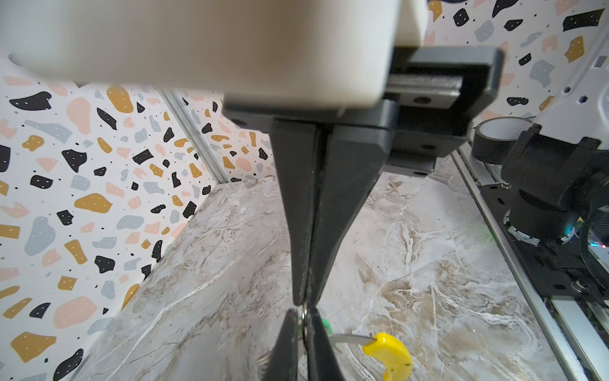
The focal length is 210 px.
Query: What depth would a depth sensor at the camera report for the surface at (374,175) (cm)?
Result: 7.4 centimetres.
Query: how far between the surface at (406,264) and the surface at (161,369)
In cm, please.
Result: 42.9 centimetres.
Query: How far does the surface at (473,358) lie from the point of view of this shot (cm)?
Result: 24.2 centimetres.
